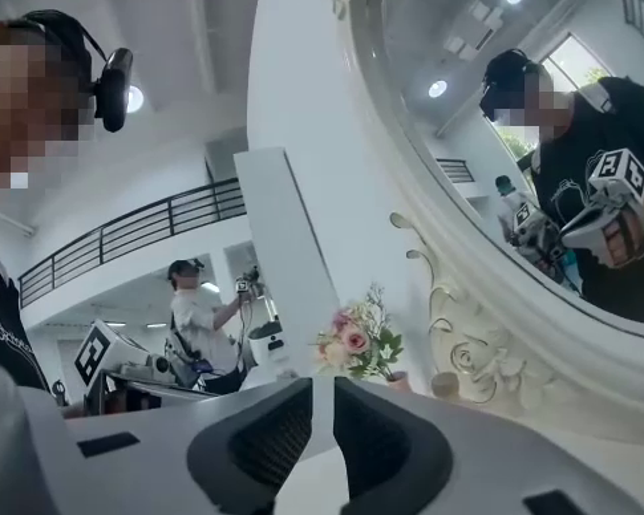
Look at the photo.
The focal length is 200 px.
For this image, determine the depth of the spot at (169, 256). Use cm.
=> ~283 cm
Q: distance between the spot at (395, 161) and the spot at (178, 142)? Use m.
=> ~4.67 m
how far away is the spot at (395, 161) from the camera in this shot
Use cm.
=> ~26 cm
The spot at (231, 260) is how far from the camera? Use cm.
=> ~304 cm
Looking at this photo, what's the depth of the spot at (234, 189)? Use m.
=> ~3.43 m
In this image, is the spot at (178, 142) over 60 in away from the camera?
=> Yes
